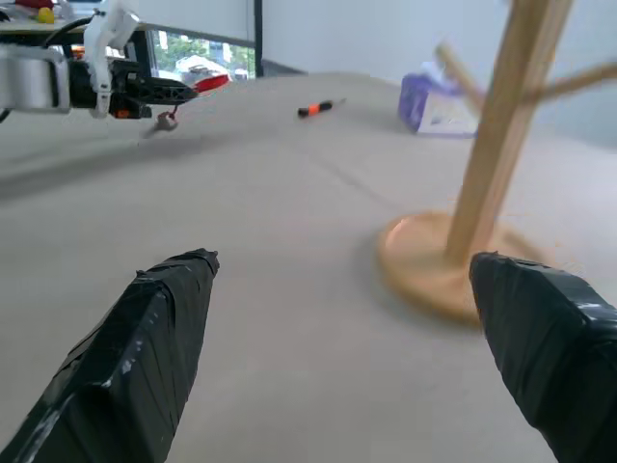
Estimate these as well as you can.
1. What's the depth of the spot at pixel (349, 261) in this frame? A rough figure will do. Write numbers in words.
Twenty-seven centimetres
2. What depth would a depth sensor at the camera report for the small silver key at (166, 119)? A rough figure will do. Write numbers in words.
Fifty centimetres
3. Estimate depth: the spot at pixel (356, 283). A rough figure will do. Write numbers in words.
Twenty-five centimetres
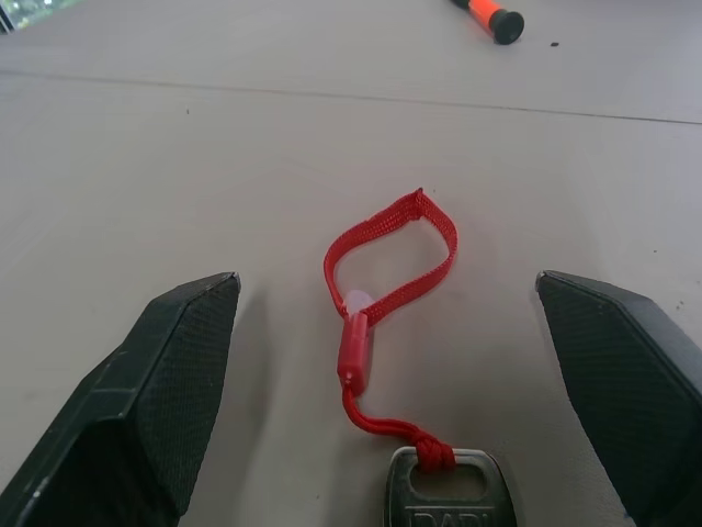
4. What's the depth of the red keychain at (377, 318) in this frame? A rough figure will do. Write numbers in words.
Eleven centimetres
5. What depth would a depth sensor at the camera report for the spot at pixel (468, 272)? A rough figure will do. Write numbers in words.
Twelve centimetres
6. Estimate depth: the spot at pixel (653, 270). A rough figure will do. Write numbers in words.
Twelve centimetres
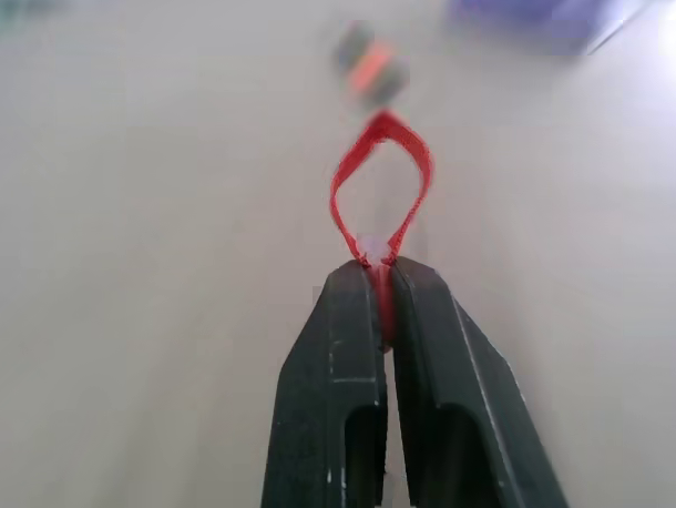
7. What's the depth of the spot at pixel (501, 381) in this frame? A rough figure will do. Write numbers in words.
Six centimetres
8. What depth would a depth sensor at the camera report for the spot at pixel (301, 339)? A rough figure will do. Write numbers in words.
Seven centimetres
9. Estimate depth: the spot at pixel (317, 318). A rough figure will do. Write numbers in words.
Seven centimetres
